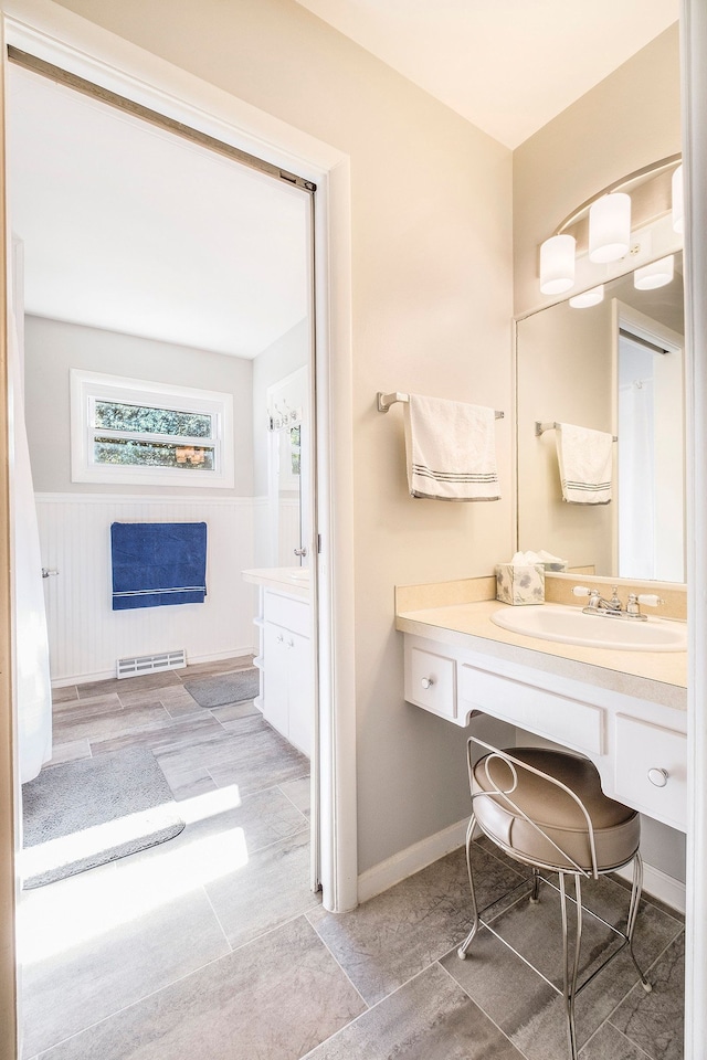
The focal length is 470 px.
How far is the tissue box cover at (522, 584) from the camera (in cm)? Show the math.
Edge pixels: (495, 584), (544, 584)
Physical span ≈ 17.9 cm
Span in the image = 544 - 495 = 49 px
Depth = focal length × physical span / span in the image = 470 × 17.9 / 49 = 171.7 cm
